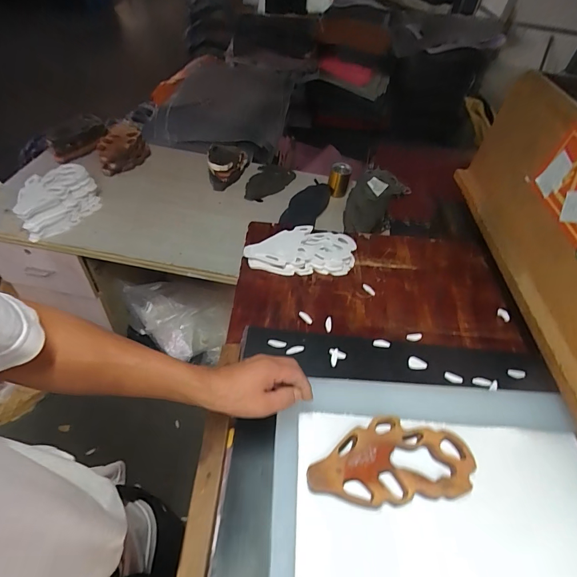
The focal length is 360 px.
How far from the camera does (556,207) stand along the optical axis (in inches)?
25.30

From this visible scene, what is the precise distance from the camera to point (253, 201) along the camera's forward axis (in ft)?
3.782

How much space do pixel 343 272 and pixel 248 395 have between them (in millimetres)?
419

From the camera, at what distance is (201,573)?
16.63 inches

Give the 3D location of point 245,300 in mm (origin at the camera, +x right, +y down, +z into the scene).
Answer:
(-86, 25, 725)

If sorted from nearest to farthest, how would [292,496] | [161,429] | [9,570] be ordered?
[9,570] < [292,496] < [161,429]

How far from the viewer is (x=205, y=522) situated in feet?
1.492

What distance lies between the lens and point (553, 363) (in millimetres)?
574

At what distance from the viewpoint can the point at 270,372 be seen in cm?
45.3

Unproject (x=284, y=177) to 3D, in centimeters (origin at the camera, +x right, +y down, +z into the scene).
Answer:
(-1.5, -37.9, 123.1)

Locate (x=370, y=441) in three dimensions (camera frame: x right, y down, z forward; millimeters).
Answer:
(113, 212, 497)

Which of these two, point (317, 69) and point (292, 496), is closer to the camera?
point (292, 496)

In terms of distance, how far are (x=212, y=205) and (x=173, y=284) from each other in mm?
312

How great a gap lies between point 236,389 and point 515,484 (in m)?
0.446

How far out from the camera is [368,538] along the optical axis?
579 mm

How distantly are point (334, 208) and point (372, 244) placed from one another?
323mm

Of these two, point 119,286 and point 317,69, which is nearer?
point 119,286

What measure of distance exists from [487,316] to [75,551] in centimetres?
75.5

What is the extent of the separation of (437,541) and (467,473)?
0.163m

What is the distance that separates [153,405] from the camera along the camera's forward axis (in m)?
1.384

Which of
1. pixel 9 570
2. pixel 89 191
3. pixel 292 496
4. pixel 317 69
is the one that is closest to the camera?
pixel 9 570

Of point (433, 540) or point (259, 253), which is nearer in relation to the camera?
point (433, 540)

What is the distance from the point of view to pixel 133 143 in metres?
1.218
